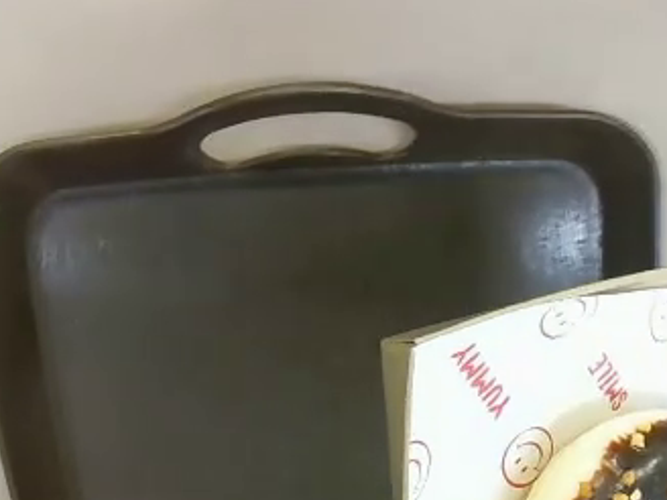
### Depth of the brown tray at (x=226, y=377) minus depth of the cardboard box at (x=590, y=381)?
0.158 m.

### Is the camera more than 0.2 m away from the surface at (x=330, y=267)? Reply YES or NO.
YES.

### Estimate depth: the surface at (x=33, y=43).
0.299 m.

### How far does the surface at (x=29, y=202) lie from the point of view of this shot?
0.300 m.

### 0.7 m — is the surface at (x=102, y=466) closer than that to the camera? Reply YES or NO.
YES.

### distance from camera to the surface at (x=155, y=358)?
0.314 m.

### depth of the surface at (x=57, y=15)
0.298 m.

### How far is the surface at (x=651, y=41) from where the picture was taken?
0.305 m.

